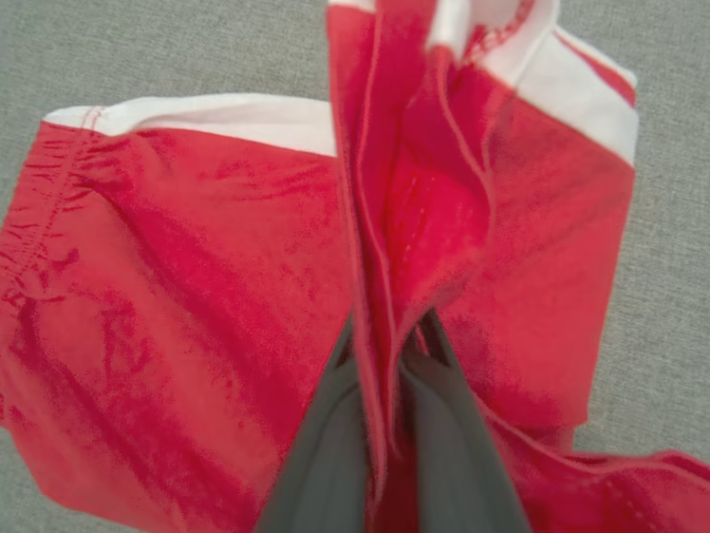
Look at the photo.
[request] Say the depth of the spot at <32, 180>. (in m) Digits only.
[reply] 0.174
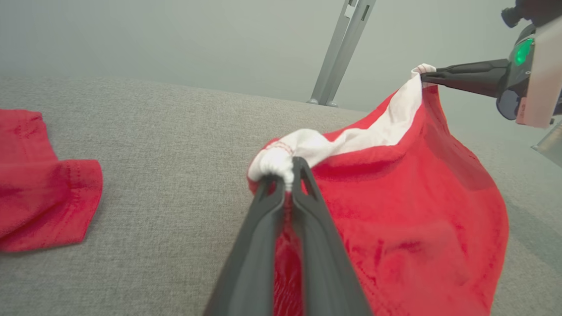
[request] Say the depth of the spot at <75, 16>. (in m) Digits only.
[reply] 0.465
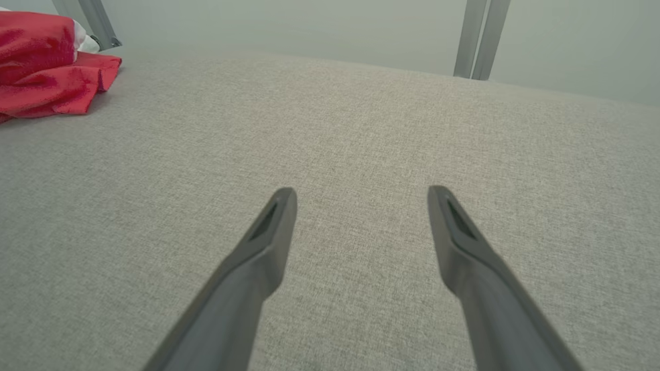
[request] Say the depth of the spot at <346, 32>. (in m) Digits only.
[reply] 0.717
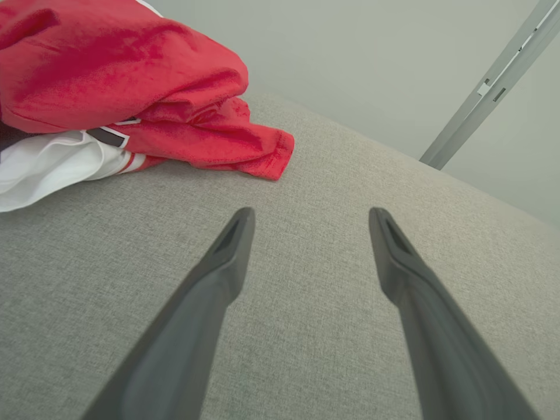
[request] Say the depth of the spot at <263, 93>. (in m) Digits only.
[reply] 0.445
